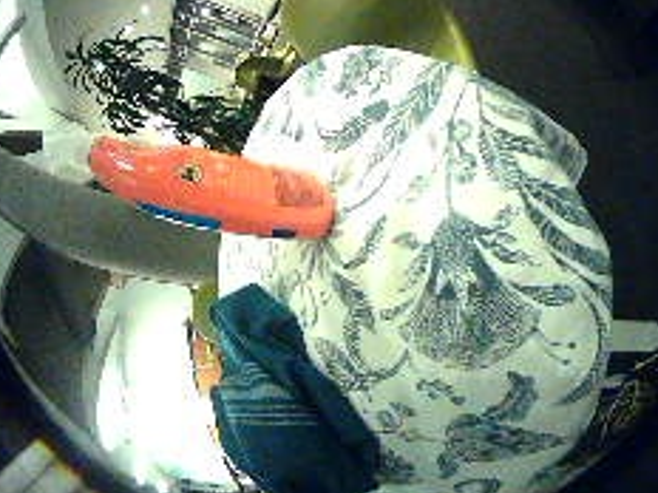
depth of the spot at (268, 83) (centimeters): 238
more remote of the spot at (293, 219) and the spot at (401, 296): spot at (293, 219)
greater camera distance (the spot at (500, 332), the spot at (233, 21)): spot at (233, 21)
